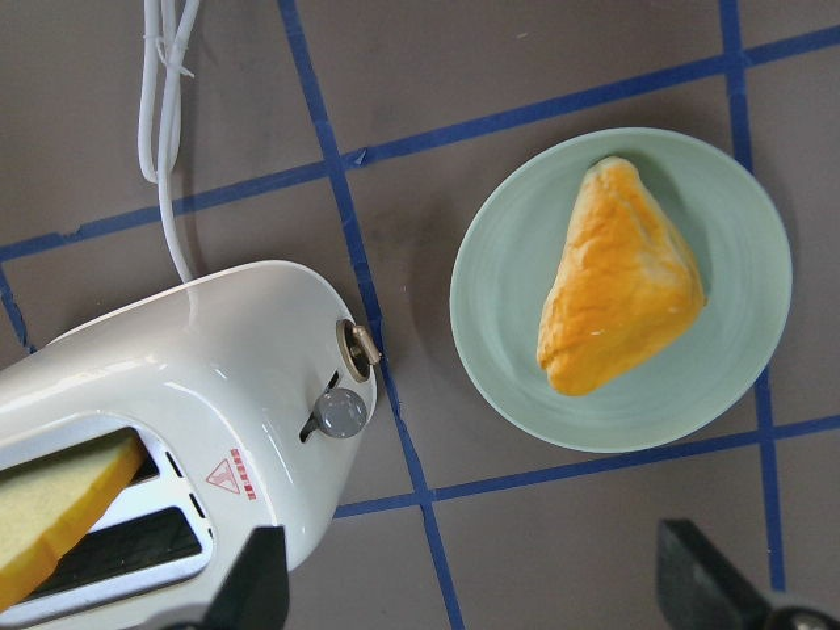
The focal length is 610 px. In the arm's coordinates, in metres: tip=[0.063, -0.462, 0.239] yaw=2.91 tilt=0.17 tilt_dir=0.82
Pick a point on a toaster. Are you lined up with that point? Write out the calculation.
Toaster: at (226, 368)
Spot straight below the gripper: (474, 319)
Offset right in the image ≈ -0.102 m
Offset up in the image ≈ 0.015 m, ignoring height (the point only appears below the landing spot because of the viewpoint)
Image right, in the arm's axes = (cos(yaw), sin(yaw)) = (cos(2.91), sin(2.91)) = (-0.973, 0.230)
Image up, in the arm's axes = (-sin(yaw), cos(yaw)) = (-0.230, -0.973)
Move = offset right × image right + offset up × image up = -0.102 × (-0.973, 0.230) + 0.015 × (-0.230, -0.973) = (0.096, -0.038) m
Target = tip + move = (0.063, -0.462) + (0.096, -0.038) = (0.159, -0.500) m
Distance to move = √(0.096² + (-0.038)²) = 0.103 m
Lined up (within 0.02 m)? 0.103 ≥ 0.02, so no
